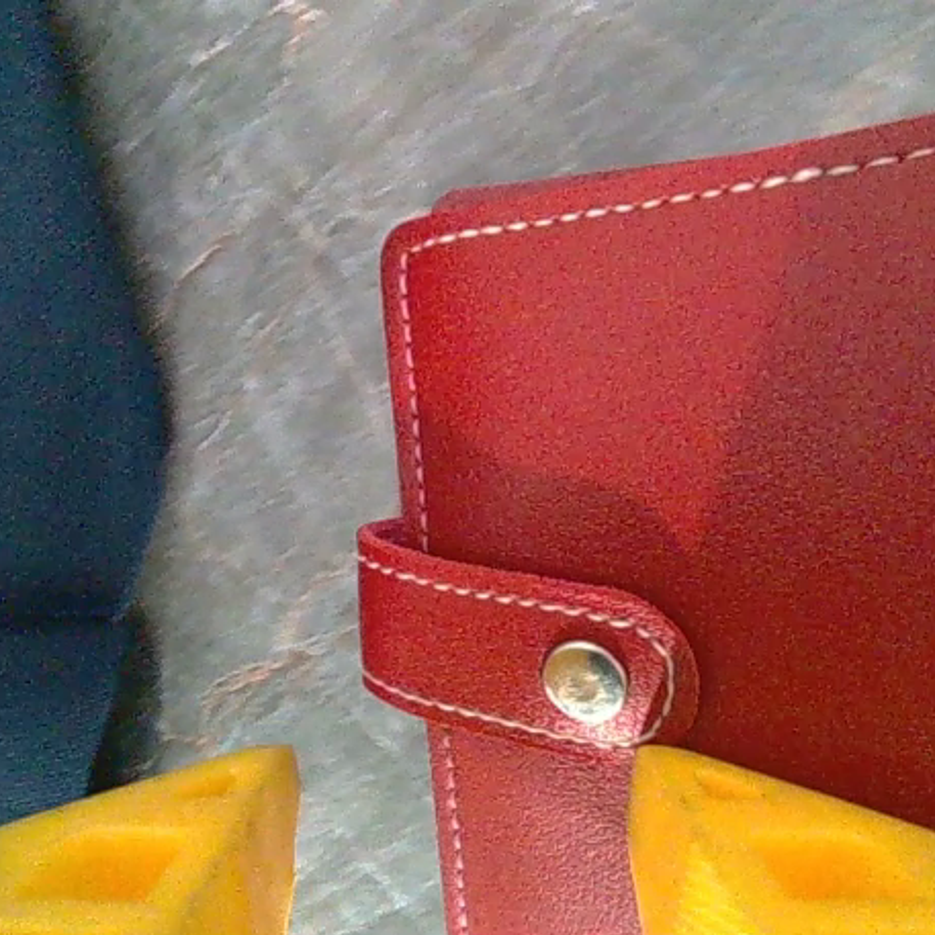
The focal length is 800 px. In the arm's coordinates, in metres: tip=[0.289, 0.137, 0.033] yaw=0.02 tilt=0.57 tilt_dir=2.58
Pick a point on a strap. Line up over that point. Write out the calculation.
Strap: pixel (498, 655)
Spot straight below the gripper: (503, 749)
Error right in the image ≈ 0.002 m
Error up in the image ≈ 0.016 m
Image right, in the arm's axes = (cos(yaw), sin(yaw)) = (cos(0.02), sin(0.02)) = (1.000, 0.020)
Image up, in the arm's axes = (-sin(yaw), cos(yaw)) = (-0.020, 1.000)
Move = error right * image right + error up * image up = 0.002 * (1.000, 0.020) + 0.016 * (-0.020, 1.000) = (0.002, 0.016) m
Target = tip + move = (0.289, 0.137) + (0.002, 0.016) = (0.291, 0.153) m
Distance to move = sqrt(0.002^2 + 0.016^2) = 0.016 m
Lined up already (within 0.02 m)? 0.016 < 0.02, so yes
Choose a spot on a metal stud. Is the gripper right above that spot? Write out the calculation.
Metal stud: pixel (586, 680)
Spot straight below the gripper: (503, 749)
Error right in the image ≈ 0.013 m
Error up in the image ≈ 0.015 m
Image right, in the arm's axes = (cos(yaw), sin(yaw)) = (cos(0.02), sin(0.02)) = (1.000, 0.020)
Image up, in the arm's axes = (-sin(yaw), cos(yaw)) = (-0.020, 1.000)
Move = error right * image right + error up * image up = 0.013 * (1.000, 0.020) + 0.015 * (-0.020, 1.000) = (0.013, 0.015) m
Target = tip + move = (0.289, 0.137) + (0.013, 0.015) = (0.302, 0.152) m
Distance to move = sqrt(0.013^2 + 0.015^2) = 0.01985 m
Lined up (within 0.02 m)? 0.01985 < 0.02, so yes
